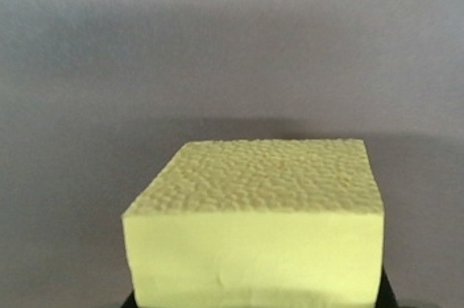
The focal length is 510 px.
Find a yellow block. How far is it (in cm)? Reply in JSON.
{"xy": [253, 238], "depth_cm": 11.5}
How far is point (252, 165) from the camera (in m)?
0.151
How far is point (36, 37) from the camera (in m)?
0.219
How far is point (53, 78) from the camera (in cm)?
22.0
